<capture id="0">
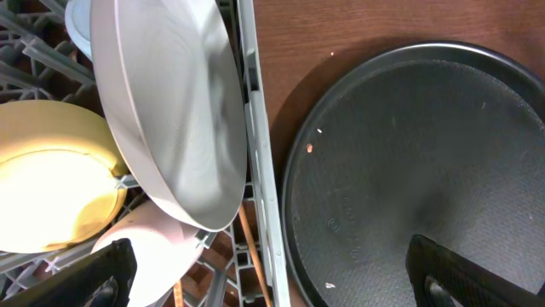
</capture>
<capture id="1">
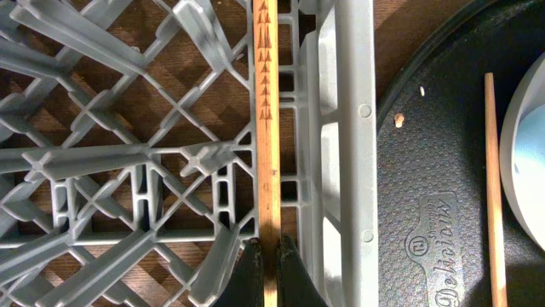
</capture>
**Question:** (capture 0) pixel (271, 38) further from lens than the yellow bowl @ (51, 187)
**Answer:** yes

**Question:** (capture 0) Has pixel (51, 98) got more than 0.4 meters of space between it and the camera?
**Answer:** no

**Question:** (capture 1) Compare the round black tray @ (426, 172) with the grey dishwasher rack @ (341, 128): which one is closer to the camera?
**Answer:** The grey dishwasher rack is closer to the camera.

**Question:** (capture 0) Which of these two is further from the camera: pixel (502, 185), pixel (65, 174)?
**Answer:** I think pixel (502, 185).

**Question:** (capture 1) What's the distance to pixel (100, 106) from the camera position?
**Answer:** Around 0.168 meters.

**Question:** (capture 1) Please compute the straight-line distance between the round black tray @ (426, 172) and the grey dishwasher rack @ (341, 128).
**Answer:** About 0.128 meters, straight-line.

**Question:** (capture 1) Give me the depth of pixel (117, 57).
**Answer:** It's about 0.142 meters away.

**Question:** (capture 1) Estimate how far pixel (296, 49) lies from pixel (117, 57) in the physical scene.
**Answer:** That's roughly 0.100 meters.

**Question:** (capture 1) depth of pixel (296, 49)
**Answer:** Somewhere near 0.168 meters.

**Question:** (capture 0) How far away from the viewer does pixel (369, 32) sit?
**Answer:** I'd say 0.322 meters.

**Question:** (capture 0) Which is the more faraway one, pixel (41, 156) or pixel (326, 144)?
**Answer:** Pixel (326, 144) is further away.

